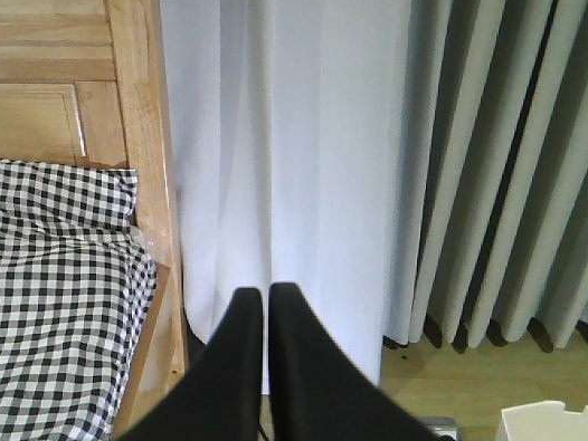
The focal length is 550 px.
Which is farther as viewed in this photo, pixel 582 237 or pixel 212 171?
pixel 582 237

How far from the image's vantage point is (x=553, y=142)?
1.149m

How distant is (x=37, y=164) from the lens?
2.812ft

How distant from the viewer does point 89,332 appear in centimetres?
68.0

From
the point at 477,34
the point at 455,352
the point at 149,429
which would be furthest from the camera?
the point at 455,352

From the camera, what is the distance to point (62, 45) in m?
0.775

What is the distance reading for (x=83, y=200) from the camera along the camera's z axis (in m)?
0.853

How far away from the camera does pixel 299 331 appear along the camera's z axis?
9.7cm

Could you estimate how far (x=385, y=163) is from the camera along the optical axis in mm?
986

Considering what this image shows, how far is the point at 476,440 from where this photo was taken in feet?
3.955

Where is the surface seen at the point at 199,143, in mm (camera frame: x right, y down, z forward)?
(-169, -138, 980)

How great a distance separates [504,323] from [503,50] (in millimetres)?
666

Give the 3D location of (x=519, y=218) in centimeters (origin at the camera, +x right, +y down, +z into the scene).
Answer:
(46.7, -0.6, 119.0)

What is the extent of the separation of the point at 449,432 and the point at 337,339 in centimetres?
29.4

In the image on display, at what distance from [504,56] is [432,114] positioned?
0.170 meters

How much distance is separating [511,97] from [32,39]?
82.5cm

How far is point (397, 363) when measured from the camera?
4.497 ft

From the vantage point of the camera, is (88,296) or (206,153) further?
(206,153)

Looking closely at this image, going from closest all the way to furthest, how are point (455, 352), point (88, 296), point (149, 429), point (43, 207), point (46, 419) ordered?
1. point (149, 429)
2. point (46, 419)
3. point (88, 296)
4. point (43, 207)
5. point (455, 352)

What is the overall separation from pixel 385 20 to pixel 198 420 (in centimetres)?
89.1

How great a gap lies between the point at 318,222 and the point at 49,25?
55.7cm

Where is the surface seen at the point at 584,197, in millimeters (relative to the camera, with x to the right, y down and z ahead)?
(622, -52, 1238)

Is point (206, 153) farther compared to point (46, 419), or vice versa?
point (206, 153)
